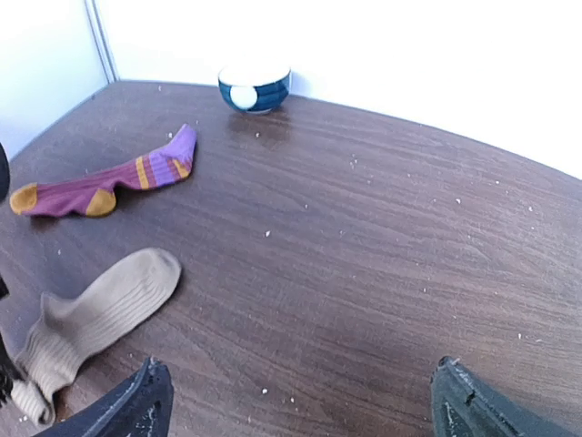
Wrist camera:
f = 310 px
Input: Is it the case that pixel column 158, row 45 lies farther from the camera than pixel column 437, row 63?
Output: yes
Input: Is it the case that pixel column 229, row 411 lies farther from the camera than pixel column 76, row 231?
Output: no
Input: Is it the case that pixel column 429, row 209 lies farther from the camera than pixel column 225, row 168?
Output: no
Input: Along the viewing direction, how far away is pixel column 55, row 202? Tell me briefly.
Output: From the lens, pixel column 55, row 202 is about 32.9 centimeters away.
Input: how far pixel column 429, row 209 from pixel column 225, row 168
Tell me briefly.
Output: As the crow flies, pixel column 429, row 209 to pixel column 225, row 168 is 25.0 centimeters.
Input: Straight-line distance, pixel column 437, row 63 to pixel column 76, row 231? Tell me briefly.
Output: Measured point to point, pixel column 437, row 63 and pixel column 76, row 231 are 55.5 centimeters apart.
